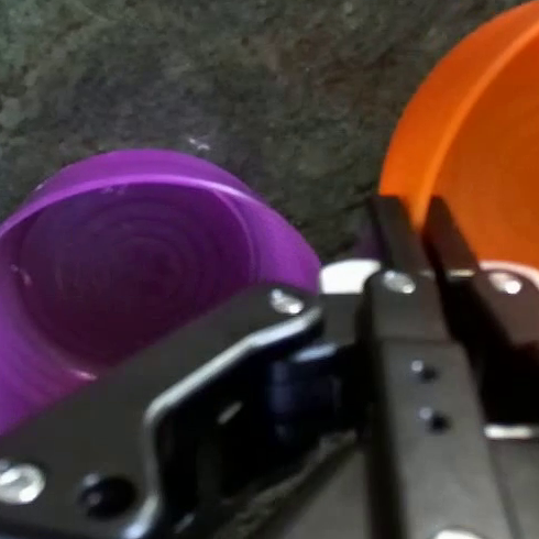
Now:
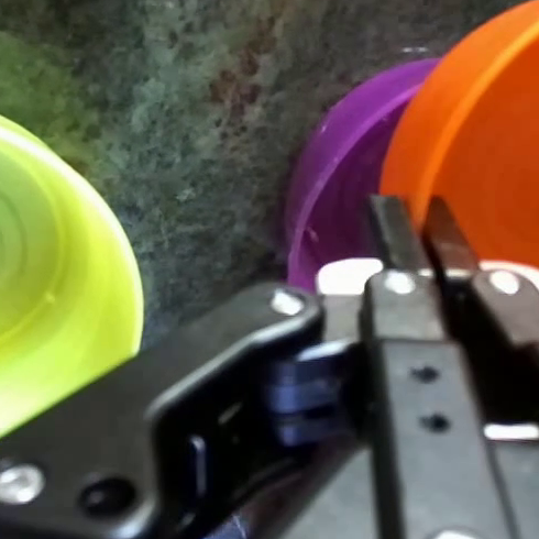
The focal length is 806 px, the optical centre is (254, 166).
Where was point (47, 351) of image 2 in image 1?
out of view
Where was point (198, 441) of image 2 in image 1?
on the gripper
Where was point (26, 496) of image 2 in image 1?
on the gripper
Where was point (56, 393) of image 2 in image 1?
out of view
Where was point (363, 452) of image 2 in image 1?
on the gripper
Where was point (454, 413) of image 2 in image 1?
on the gripper
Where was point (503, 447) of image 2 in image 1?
on the gripper
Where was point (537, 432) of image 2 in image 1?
on the gripper
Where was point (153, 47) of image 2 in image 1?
out of view
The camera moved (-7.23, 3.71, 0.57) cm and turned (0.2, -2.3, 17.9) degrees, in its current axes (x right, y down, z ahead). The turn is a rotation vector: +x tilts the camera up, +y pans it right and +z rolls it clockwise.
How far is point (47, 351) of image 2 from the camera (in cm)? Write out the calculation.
In image 1: out of view, so can't triangulate
Depth ≈ 25.6 cm
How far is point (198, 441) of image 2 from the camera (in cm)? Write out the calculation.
In image 1: it moves with the camera, so can't triangulate
Depth ≈ 10.1 cm
